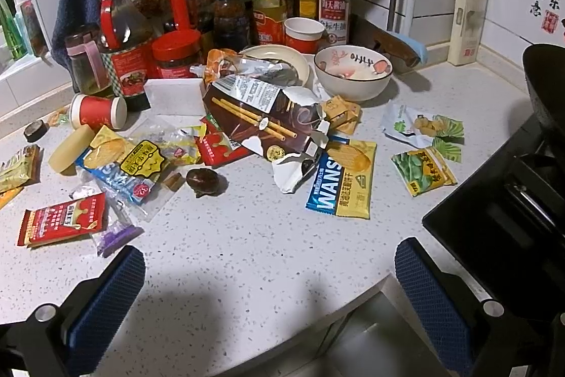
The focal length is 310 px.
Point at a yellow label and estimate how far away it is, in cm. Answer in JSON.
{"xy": [144, 161], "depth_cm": 37.9}
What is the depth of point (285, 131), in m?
0.377
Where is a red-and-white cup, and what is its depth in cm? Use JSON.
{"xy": [302, 32], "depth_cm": 50.8}
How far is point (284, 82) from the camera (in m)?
0.451
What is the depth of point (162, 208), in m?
0.356
